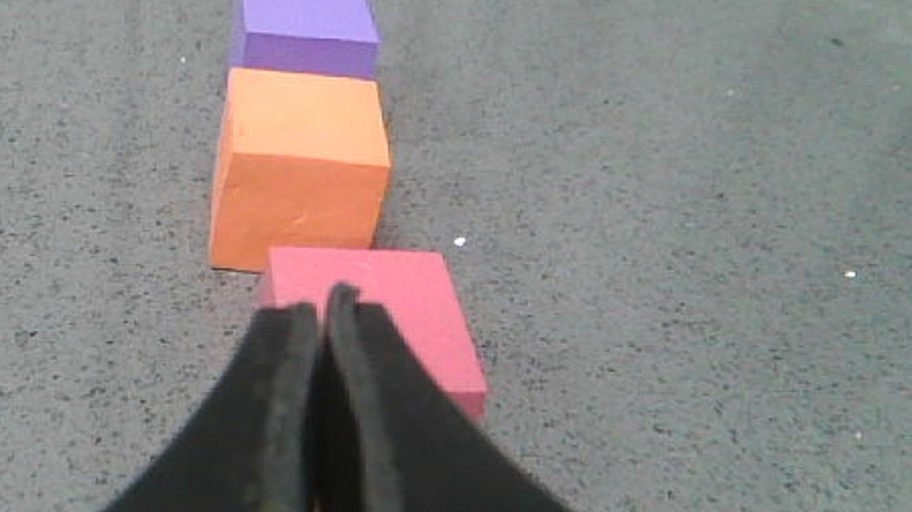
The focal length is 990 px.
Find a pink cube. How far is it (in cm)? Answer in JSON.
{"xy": [409, 281], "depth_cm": 32.1}
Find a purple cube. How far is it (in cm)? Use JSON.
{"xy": [301, 23], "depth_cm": 45.0}
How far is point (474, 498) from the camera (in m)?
0.08
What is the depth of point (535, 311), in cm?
40.7
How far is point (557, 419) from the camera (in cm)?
36.3
